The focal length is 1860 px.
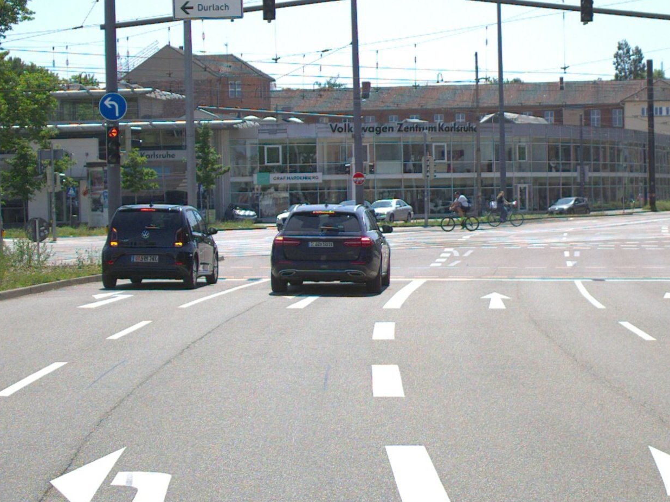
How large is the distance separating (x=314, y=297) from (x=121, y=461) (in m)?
18.0

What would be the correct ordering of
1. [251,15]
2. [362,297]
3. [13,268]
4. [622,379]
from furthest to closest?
[251,15], [13,268], [362,297], [622,379]

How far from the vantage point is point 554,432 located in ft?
41.3

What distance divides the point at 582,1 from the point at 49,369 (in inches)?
998

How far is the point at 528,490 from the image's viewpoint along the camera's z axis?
33.1 feet

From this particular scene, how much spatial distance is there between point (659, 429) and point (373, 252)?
17.6 metres

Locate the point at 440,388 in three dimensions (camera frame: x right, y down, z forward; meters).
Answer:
(0.89, 1.14, 15.54)

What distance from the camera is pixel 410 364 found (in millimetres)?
17642

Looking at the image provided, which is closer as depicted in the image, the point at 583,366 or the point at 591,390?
the point at 591,390

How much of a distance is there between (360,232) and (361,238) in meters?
0.11

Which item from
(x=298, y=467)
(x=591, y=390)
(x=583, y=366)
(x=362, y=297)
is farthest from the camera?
(x=362, y=297)

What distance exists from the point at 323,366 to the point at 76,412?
13.5 feet

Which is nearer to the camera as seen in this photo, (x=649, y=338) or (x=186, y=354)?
(x=186, y=354)

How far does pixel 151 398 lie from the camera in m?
14.6

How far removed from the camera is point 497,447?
11.8 meters

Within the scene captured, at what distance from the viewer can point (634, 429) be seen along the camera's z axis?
1285cm

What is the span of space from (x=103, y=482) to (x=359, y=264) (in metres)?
20.1

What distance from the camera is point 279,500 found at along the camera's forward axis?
9.81 meters

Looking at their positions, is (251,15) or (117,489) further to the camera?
(251,15)

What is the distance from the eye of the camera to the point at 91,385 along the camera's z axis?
1546 cm

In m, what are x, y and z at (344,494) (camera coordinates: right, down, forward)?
(0.05, 1.28, 9.86)

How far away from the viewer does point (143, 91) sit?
3989 cm

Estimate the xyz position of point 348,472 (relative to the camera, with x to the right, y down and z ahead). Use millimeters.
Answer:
(82, 1281, 10816)
